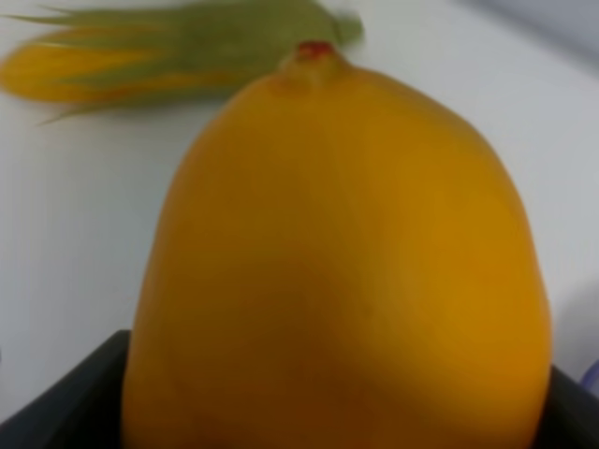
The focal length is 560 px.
How far into the scene is the corn cob at (x=158, y=47), counting from the camera? Roughly is fine. -> ~31 cm.
Find out if the point at (x=87, y=112) is farther than 20 cm from the camera
(yes/no) -> Yes.
23 cm — is the point at (x=552, y=155) closer than that to the camera? (yes/no) -> No.
If I drew a straight line from the corn cob at (x=158, y=47) to the point at (x=141, y=106), how long would it be? Roughly is fine. -> ~4 cm.
Tell me the distance between the point at (x=552, y=155) and the point at (x=87, y=112). Roughly is fine. -> ~27 cm.
What is the direct line distance between the point at (x=543, y=168) and the point at (x=416, y=49)? Roughly is fine. -> ~10 cm.
